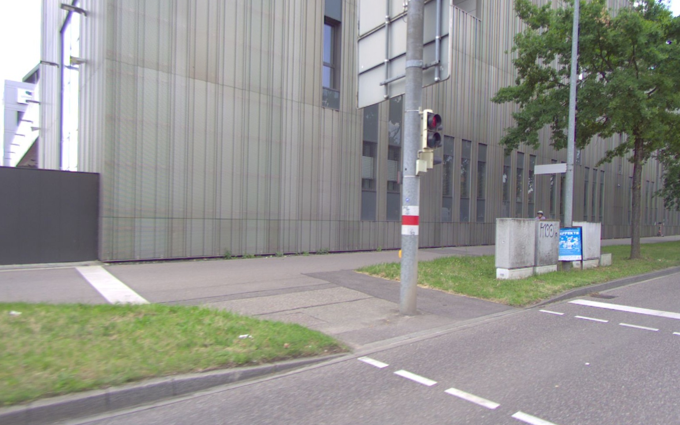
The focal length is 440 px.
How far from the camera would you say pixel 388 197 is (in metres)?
16.7

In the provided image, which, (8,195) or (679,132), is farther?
(679,132)

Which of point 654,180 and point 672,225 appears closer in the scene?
point 654,180

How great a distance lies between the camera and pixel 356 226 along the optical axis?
15.8m

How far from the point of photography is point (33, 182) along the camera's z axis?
410 inches

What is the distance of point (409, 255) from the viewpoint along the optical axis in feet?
48.4

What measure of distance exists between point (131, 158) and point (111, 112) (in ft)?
3.74

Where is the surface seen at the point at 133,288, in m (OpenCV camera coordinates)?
(-3.83, 1.35, 8.24)

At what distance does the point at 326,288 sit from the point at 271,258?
468cm

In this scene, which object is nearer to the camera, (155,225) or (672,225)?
(155,225)

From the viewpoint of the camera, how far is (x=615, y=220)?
31.2 metres

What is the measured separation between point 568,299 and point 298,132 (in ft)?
30.6

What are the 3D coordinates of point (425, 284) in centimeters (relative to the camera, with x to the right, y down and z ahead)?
(187, 151, 941)

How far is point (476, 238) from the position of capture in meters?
20.4

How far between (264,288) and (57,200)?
5.91 meters

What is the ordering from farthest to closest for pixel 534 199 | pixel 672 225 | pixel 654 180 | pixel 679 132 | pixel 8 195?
pixel 672 225
pixel 654 180
pixel 534 199
pixel 679 132
pixel 8 195

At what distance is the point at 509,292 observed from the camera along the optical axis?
8.39 metres

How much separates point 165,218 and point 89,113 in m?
3.64

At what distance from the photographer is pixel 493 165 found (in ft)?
69.7

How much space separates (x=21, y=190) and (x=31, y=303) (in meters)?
4.94

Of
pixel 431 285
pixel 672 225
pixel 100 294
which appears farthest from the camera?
pixel 672 225

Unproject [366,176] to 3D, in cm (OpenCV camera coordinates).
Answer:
(101, -132, 1639)

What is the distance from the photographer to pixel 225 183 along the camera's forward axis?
12760mm
